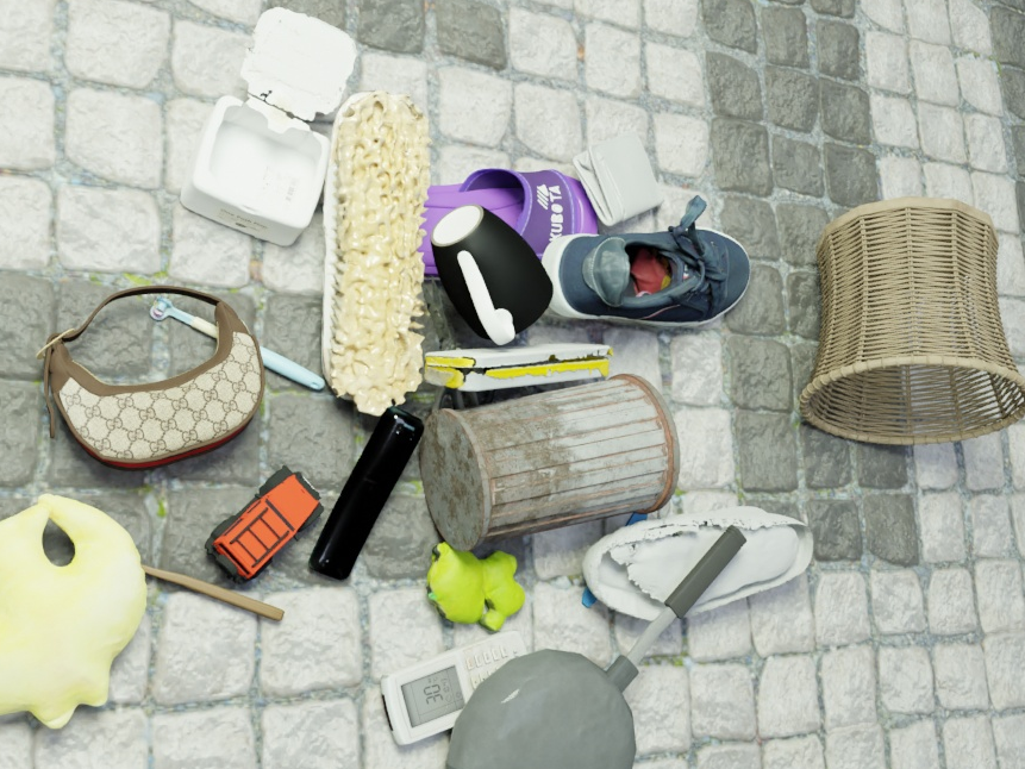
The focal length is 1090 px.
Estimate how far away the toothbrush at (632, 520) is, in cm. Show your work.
Opposite edges: (639, 512), (583, 606)
Real size across the line of sight ≈ 10.6 cm
Size in the image = √((639 - 583)² + (606 - 512)²) = 109 px
Distance = focal length × real size / size in the image = 1090 × 10.6 / 109 = 106.0 cm
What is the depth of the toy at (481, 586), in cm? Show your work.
Opposite edges: (427, 593), (524, 593)
Real size across the line of sight ≈ 8.6 cm
Size in the image = 524 - 427 = 97 px
Distance = focal length × real size / size in the image = 1090 × 8.6 / 97 = 96.6 cm
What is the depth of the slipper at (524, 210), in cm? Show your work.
Opposite edges: (420, 248), (596, 214)
Real size across the line of sight ≈ 16.5 cm
Size in the image = √((596 - 420)² + (248 - 214)²) = 179 px
Distance = focal length × real size / size in the image = 1090 × 16.5 / 179 = 100.5 cm
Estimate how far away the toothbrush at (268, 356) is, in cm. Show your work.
Opposite edges: (152, 305), (323, 389)
Real size across the line of sight ≈ 16.0 cm
Size in the image = √((323 - 152)² + (389 - 305)²) = 191 px
Distance = focal length × real size / size in the image = 1090 × 16.0 / 191 = 91.3 cm
